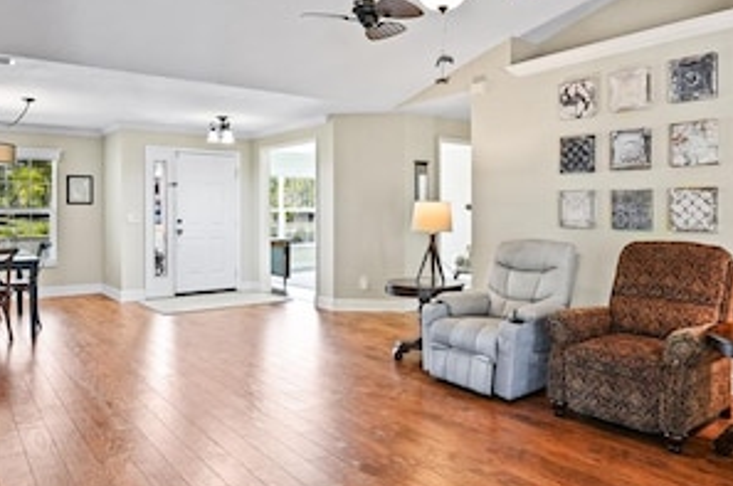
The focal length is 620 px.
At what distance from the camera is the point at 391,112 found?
738cm

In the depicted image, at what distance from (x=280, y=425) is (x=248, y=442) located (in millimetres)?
289

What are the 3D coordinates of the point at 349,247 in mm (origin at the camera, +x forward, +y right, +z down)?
(7578, -192, 42)

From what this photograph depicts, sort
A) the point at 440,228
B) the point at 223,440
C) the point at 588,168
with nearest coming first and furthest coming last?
the point at 223,440, the point at 588,168, the point at 440,228

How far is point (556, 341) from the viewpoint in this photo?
3.70 m

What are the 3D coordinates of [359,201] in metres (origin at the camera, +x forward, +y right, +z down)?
(7.55, -0.07, -0.53)

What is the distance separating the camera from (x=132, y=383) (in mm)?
4438

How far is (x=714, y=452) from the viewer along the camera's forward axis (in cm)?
314

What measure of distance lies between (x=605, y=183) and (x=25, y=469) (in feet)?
13.2

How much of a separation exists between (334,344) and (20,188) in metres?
5.33

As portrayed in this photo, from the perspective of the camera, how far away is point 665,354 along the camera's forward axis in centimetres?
317

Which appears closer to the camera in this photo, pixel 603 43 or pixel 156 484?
pixel 156 484

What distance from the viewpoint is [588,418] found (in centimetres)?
365

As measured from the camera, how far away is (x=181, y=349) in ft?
18.1

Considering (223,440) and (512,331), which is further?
(512,331)

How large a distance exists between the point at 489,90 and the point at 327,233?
2.97m

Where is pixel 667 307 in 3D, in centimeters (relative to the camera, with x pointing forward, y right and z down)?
(362, 177, 37)

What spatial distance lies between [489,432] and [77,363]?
3.32m

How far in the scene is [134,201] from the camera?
8.41 meters

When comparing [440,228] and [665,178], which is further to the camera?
[440,228]

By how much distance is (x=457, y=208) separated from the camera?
8.87 metres

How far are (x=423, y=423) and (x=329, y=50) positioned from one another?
3.25 meters

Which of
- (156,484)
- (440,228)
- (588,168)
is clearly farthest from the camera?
(440,228)
